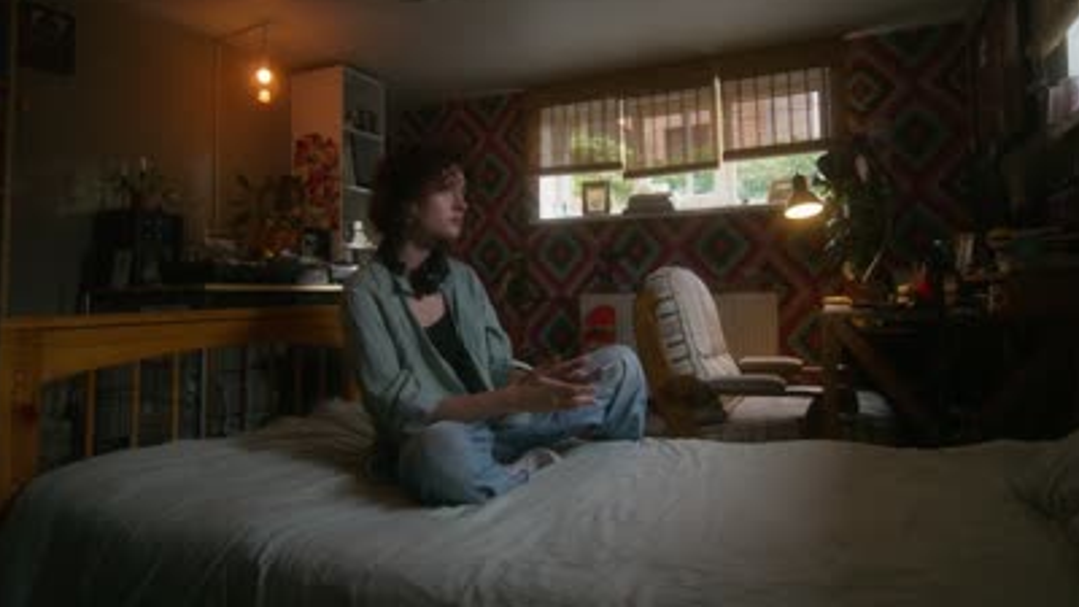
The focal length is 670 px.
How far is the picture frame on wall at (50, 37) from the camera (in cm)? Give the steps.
Edge pixels: (46, 4), (46, 73)
True span ~ 32.9 cm
Span in pixels = 73 - 4 = 69 px
Distance = focal length * true span / span in pixels = 670 * 32.9 / 69 = 319.5 cm
